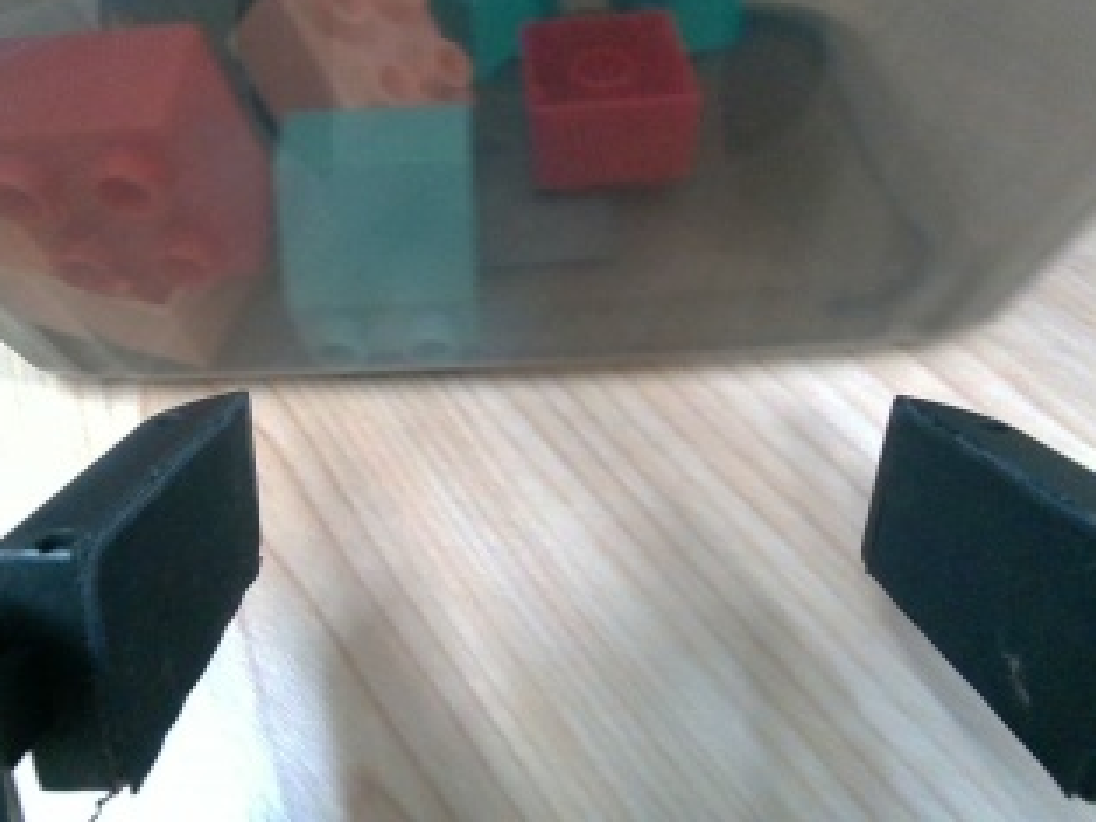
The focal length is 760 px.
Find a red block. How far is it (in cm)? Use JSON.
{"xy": [607, 71], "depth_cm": 8.7}
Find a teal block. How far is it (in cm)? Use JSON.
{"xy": [376, 208], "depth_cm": 10.6}
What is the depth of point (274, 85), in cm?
8.9
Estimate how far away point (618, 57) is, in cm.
8.5
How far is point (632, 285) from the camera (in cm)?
12.0
